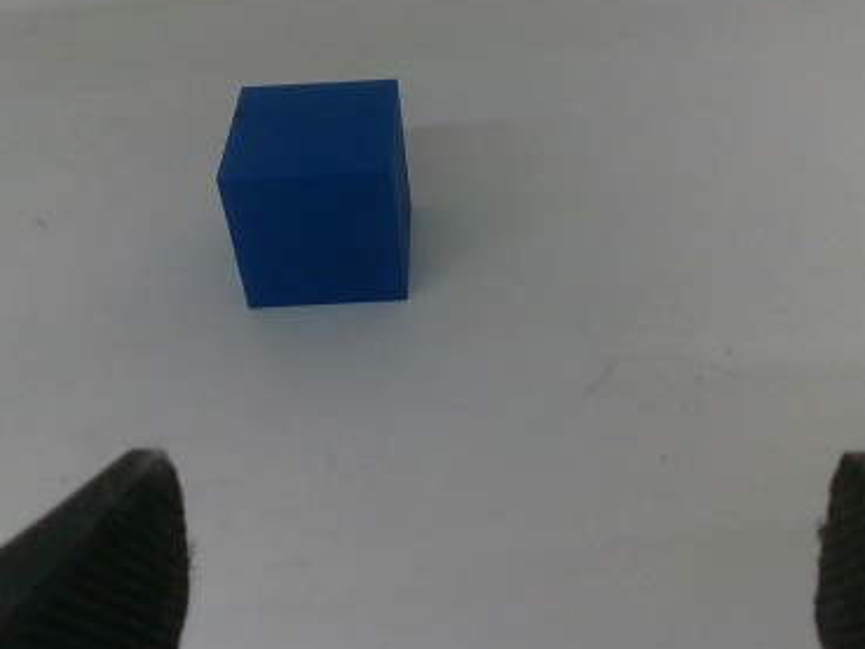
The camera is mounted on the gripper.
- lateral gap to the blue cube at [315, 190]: Left: 4 cm.
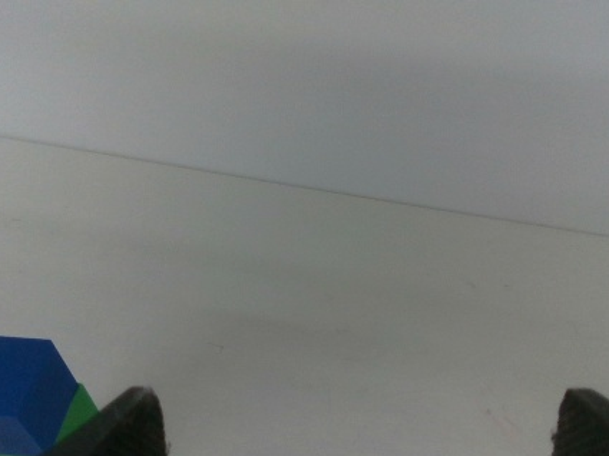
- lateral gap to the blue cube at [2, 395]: Left: 19 cm.
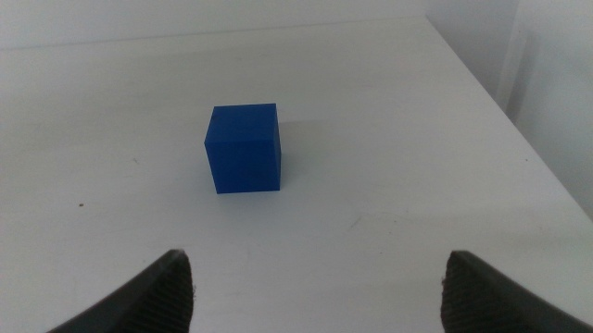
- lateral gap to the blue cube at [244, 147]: Left: 4 cm.
